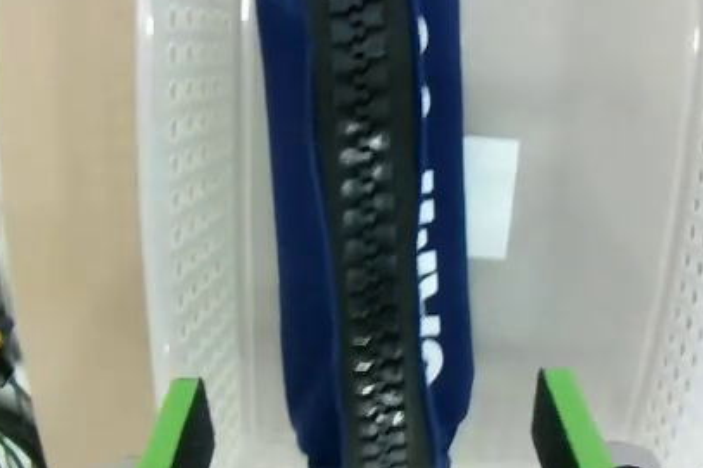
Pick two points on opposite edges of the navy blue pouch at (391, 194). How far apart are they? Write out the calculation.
Real size ≈ 7.1 cm
Edges: (275, 200), (461, 192)
Size in pixels = √((461 - 275)² + (200 - 192)²) = 186 px
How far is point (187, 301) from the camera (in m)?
0.22
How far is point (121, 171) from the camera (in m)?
0.27
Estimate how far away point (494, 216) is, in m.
0.25
